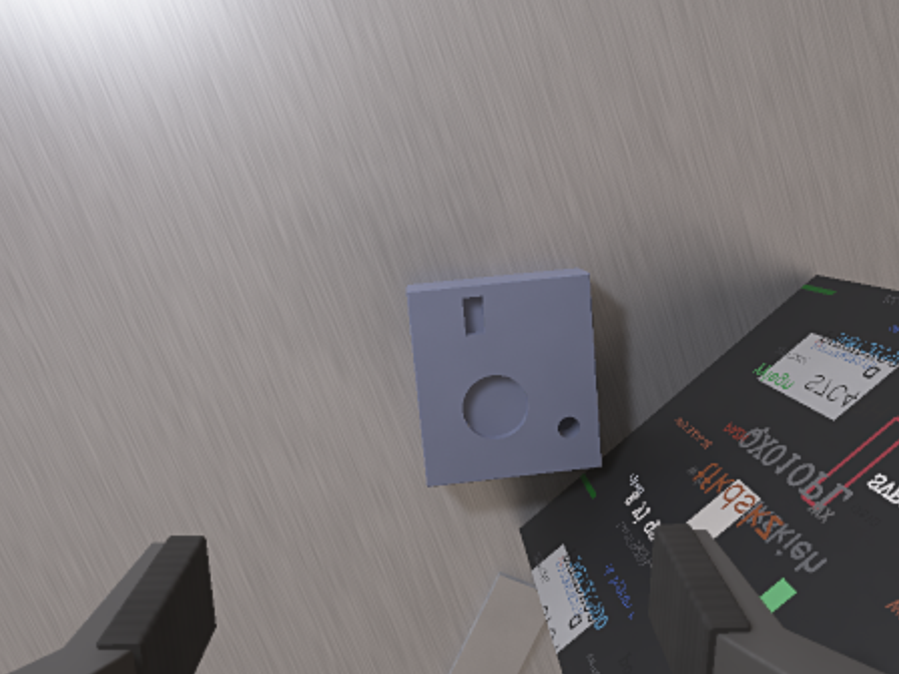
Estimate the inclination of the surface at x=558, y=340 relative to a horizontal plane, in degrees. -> around 0°
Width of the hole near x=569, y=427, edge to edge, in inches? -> around 0.4 inches
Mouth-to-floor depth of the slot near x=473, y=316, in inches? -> around 0.2 inches
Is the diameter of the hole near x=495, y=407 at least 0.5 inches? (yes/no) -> yes
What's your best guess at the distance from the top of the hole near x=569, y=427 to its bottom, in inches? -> around 0.4 inches
